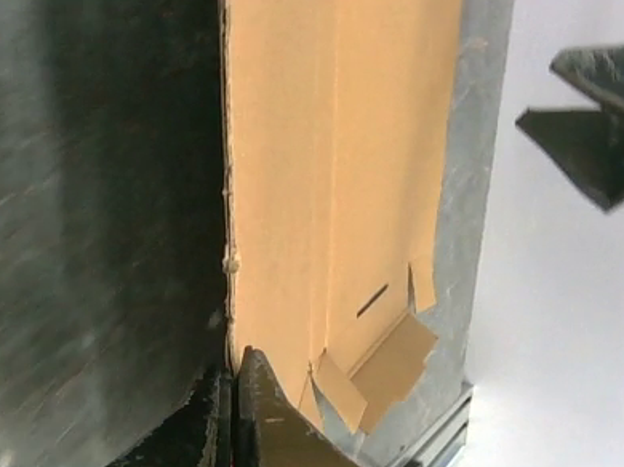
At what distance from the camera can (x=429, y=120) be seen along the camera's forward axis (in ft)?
1.44

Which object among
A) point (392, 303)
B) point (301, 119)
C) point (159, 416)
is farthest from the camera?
point (392, 303)

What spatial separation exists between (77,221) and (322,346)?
6.90 inches

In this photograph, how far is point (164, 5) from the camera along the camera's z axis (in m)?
0.20

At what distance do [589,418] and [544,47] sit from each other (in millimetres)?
375

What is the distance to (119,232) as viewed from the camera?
188 millimetres

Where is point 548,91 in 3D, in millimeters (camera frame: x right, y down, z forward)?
(229, -137, 655)

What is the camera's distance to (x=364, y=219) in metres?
0.35

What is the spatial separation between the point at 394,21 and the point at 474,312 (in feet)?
1.37

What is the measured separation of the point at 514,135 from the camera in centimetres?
66.8

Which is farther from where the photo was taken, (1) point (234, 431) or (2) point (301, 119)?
(2) point (301, 119)

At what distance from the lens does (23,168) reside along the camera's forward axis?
0.506ft

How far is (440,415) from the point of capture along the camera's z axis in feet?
1.96

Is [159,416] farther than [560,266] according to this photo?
No

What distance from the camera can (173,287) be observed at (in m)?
0.21

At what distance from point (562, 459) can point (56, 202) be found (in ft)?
2.15

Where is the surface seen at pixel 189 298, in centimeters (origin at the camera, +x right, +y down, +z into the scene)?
(-4.4, 2.3, 22.3)

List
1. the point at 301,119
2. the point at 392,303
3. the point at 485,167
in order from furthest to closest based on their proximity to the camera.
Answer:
the point at 485,167 → the point at 392,303 → the point at 301,119

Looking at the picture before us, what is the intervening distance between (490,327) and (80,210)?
0.59 meters

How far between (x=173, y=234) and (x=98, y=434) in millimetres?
70

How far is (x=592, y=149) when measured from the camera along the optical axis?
427mm

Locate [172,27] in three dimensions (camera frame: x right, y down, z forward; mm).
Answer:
(-45, -65, 201)

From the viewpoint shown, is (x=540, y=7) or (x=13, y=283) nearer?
(x=13, y=283)
